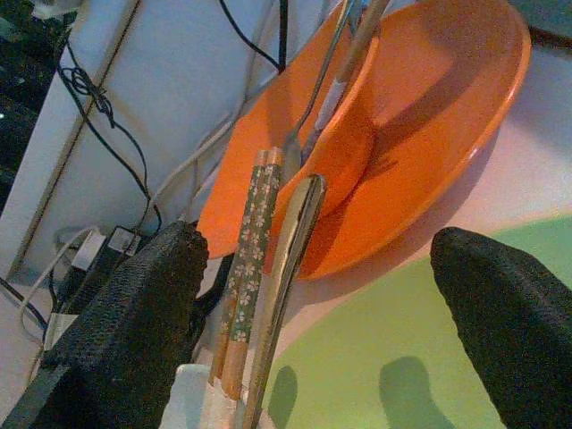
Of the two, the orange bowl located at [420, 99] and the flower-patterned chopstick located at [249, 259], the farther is the orange bowl.
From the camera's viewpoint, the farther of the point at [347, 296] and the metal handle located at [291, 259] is the point at [347, 296].
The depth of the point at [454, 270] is 88 millimetres.
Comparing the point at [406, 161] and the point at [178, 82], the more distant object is the point at [178, 82].
